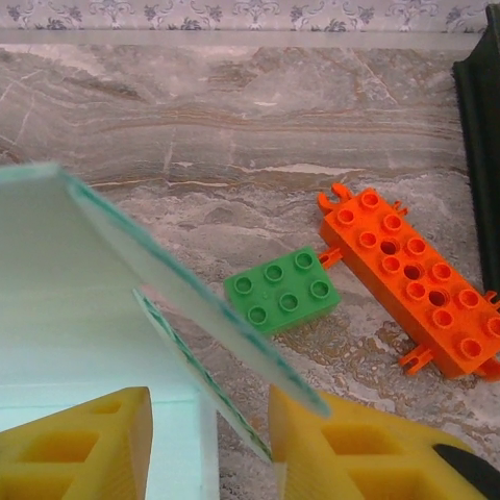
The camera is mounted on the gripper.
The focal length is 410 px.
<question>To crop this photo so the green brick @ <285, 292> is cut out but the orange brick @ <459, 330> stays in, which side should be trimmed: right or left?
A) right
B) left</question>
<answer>B</answer>
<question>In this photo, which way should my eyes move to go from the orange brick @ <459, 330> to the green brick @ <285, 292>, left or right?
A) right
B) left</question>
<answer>B</answer>
